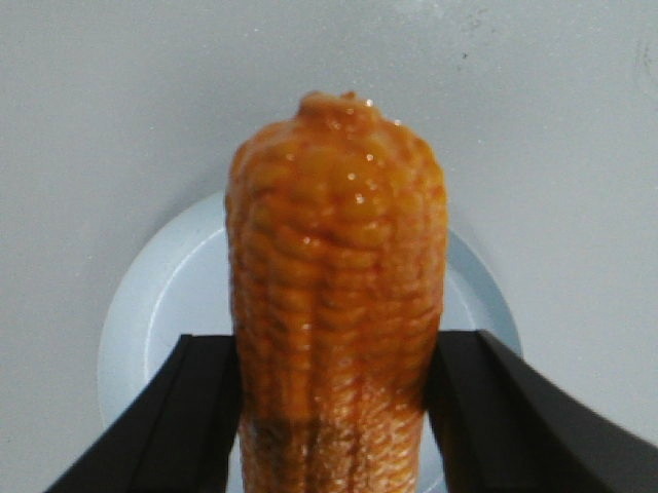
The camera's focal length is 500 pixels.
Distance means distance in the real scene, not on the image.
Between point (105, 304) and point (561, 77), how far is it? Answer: 233 mm
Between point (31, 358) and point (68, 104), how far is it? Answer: 123 mm
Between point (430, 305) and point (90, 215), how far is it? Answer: 160 mm
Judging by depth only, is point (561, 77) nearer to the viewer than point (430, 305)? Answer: nope
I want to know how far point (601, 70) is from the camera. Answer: 223 mm
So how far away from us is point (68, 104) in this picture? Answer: 234 mm
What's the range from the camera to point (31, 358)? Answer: 246 mm
